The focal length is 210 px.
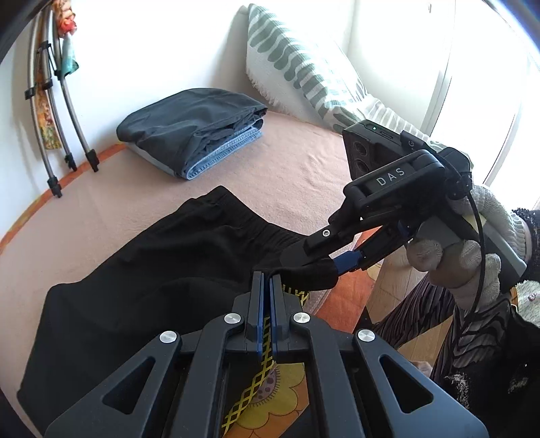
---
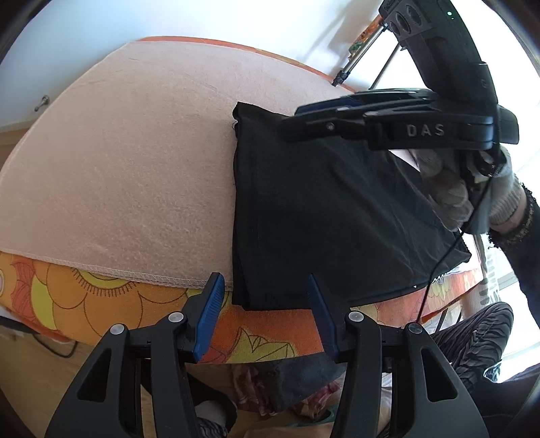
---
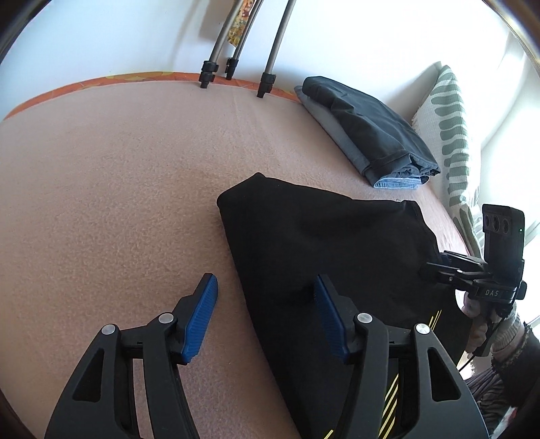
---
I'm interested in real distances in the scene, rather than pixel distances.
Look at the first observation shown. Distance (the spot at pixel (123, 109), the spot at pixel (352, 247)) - 61 cm
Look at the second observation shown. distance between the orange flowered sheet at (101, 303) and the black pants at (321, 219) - 18 cm
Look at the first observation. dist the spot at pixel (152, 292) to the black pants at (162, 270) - 3 cm
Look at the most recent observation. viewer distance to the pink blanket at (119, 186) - 14 cm
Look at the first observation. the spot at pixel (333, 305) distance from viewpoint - 20 cm
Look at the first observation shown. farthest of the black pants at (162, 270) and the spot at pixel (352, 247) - the spot at pixel (352, 247)
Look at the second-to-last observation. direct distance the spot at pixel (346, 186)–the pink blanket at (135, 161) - 20 cm
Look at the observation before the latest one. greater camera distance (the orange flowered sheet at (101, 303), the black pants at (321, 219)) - the black pants
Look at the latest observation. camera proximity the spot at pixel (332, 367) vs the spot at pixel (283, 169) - the spot at pixel (332, 367)
